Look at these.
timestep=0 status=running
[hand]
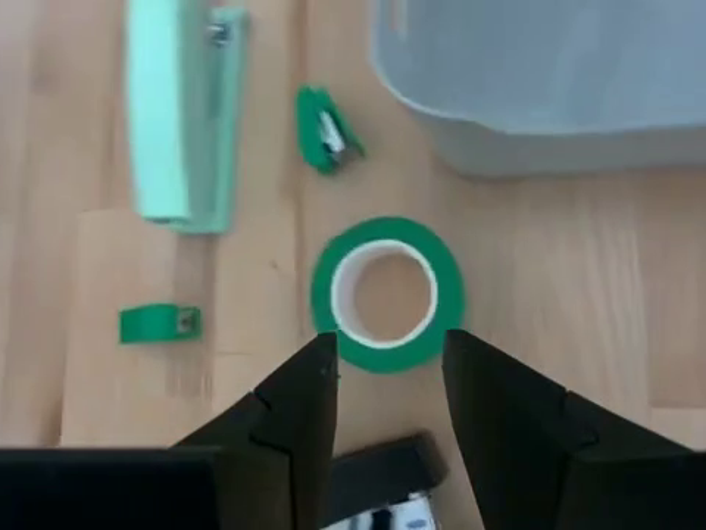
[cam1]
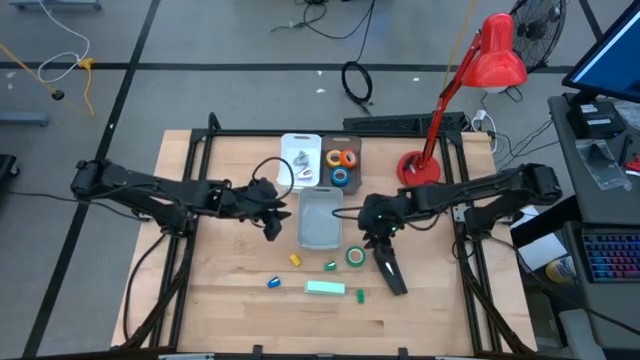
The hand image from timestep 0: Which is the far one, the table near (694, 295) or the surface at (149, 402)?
the surface at (149, 402)

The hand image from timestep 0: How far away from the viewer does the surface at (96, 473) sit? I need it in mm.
34 millimeters

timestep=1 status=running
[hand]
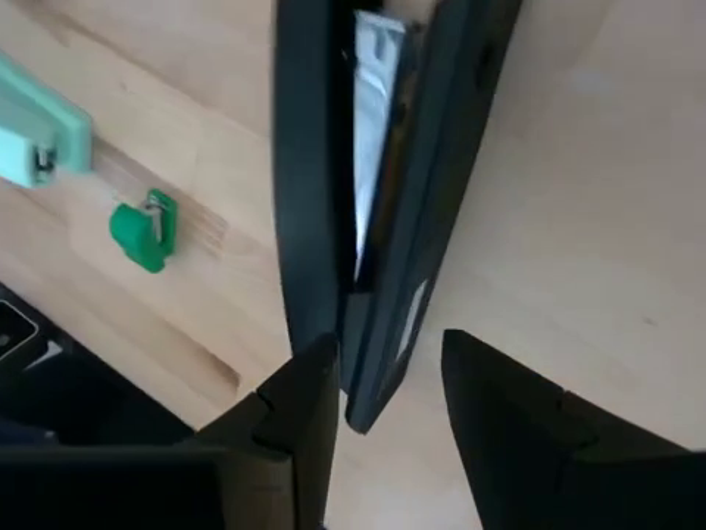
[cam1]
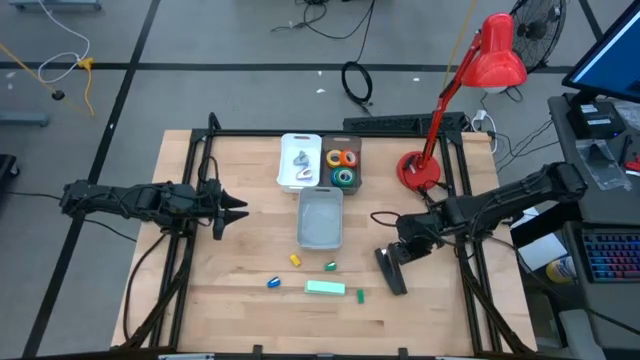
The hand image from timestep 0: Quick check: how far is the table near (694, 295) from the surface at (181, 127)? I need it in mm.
215 millimeters

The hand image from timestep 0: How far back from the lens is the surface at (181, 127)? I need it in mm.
204 millimeters

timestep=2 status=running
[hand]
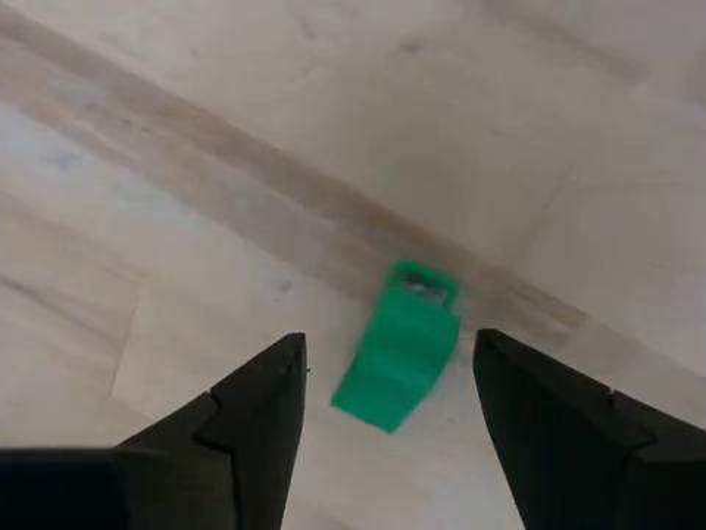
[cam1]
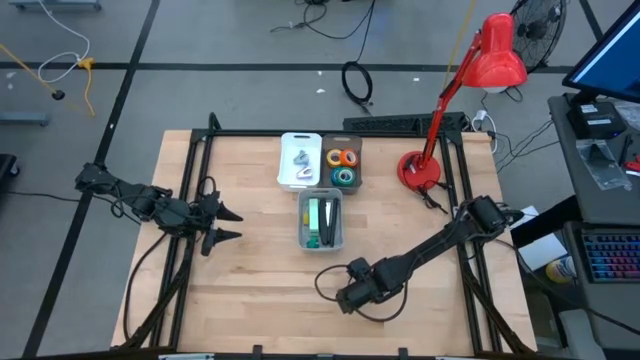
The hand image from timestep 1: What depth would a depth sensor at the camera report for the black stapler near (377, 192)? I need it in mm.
128 millimeters

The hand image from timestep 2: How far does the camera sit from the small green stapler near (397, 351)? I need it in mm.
94 millimeters

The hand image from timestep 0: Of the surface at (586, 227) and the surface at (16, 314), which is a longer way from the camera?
the surface at (16, 314)

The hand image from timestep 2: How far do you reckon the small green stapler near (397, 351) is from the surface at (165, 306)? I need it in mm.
70 millimeters

